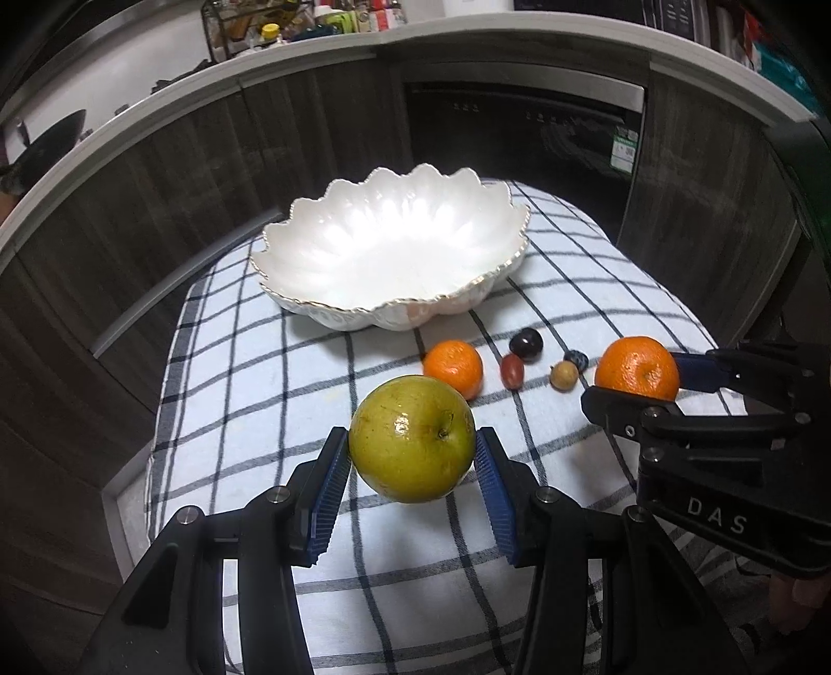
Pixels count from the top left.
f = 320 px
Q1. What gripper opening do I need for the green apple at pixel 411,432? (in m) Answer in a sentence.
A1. In reality, the green apple at pixel 411,432 is 0.04m wide.

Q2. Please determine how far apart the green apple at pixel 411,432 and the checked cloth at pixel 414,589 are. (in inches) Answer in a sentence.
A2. The real-world distance between the green apple at pixel 411,432 and the checked cloth at pixel 414,589 is approximately 5in.

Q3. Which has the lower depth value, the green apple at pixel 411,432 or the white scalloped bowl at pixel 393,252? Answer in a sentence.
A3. Of the white scalloped bowl at pixel 393,252 and the green apple at pixel 411,432, the one nearer the lens is the green apple.

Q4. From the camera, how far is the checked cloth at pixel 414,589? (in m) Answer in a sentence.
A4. The checked cloth at pixel 414,589 appears at a camera distance of 0.15m.

